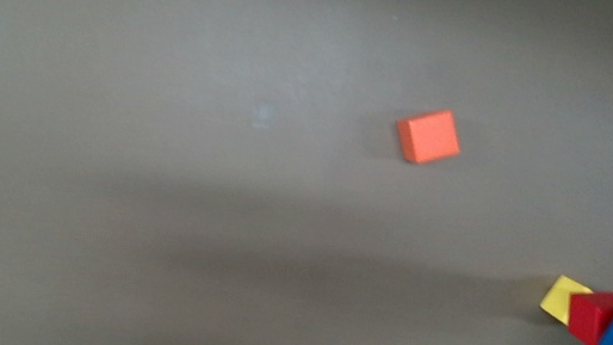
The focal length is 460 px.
the yellow block at pixel (x=556, y=302) observed depth (cm)	57
the orange-red cube at pixel (x=428, y=135) width, estimated (cm)	6
